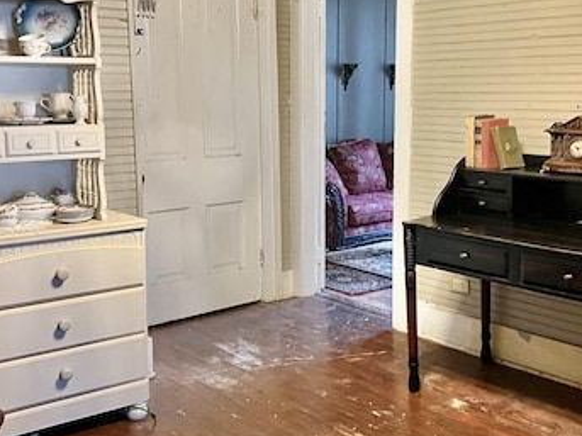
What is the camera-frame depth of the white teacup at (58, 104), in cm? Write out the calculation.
Opposite edges: (39, 103), (73, 103)
Actual size across the line of sight ≈ 13.9 cm
Apparent size = 73 - 39 = 34 px
Focal length ≈ 820 px
Depth = focal length · actual size / apparent size = 820 · 13.9 / 34 = 335.2 cm
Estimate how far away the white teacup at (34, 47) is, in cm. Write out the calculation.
Opposite edges: (18, 46), (51, 46)
Actual size across the line of sight ≈ 12.7 cm
Apparent size = 51 - 18 = 33 px
Depth = focal length · actual size / apparent size = 820 · 12.7 / 33 = 315.6 cm
